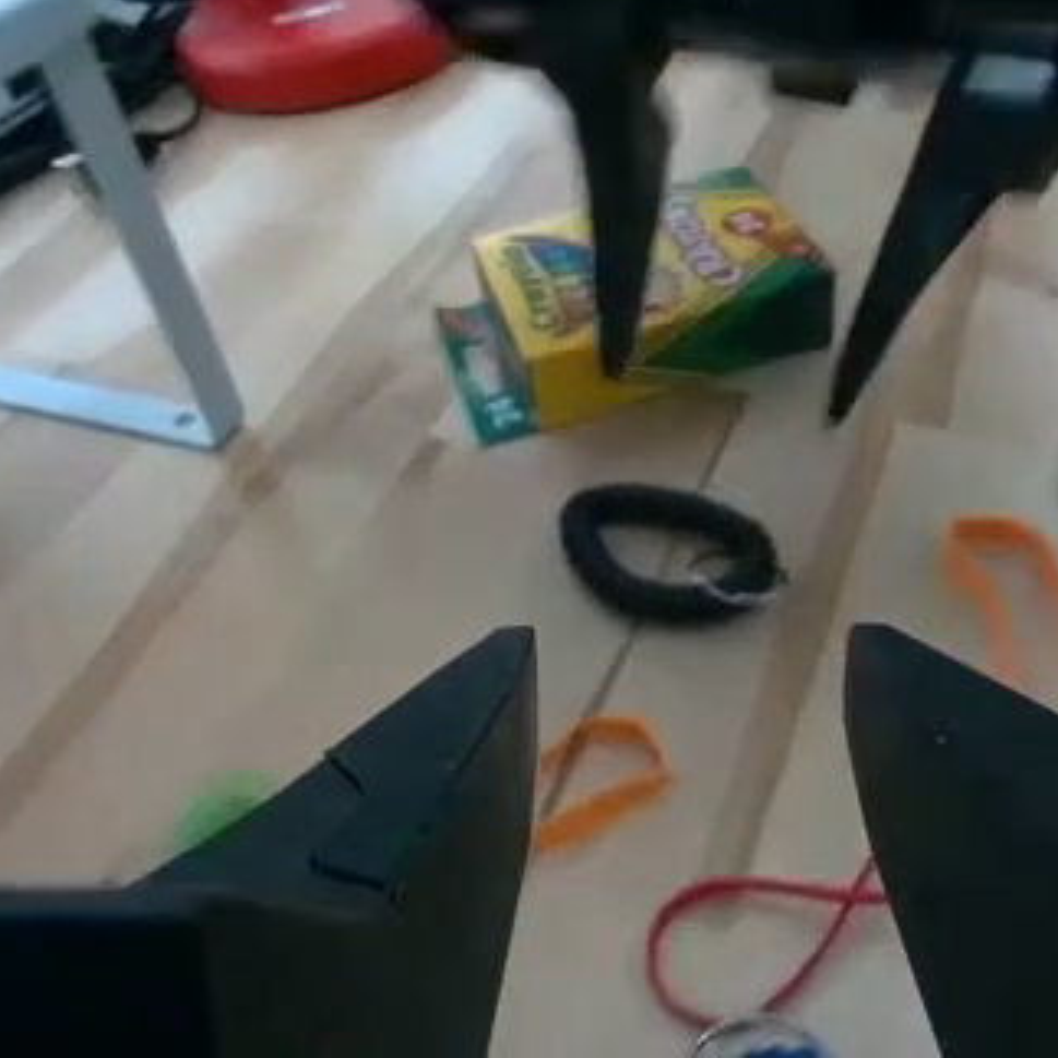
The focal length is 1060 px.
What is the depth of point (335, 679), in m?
0.260
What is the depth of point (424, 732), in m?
0.079
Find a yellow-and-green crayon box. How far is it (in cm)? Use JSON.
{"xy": [741, 273], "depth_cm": 31.4}
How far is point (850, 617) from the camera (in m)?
0.256
